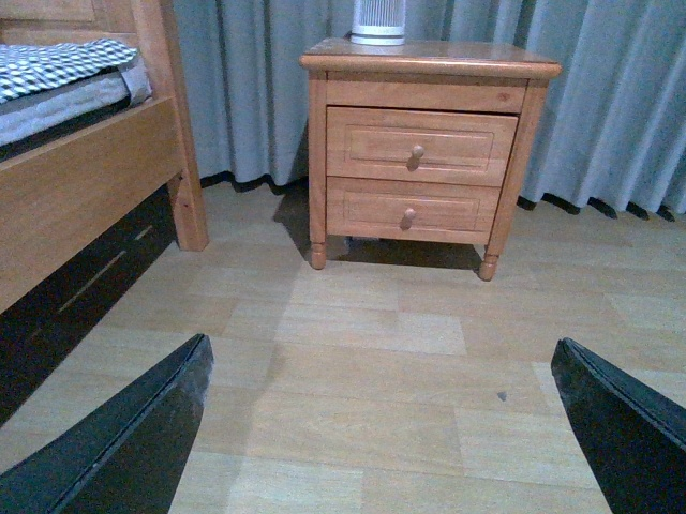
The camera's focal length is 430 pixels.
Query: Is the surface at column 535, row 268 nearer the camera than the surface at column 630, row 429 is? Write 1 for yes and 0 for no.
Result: 0
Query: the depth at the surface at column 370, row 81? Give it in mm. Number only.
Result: 774
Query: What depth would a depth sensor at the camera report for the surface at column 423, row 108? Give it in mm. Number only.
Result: 805
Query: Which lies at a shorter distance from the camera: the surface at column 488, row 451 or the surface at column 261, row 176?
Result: surface at column 488, row 451
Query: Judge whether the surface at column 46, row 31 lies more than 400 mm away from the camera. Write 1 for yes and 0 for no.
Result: 1
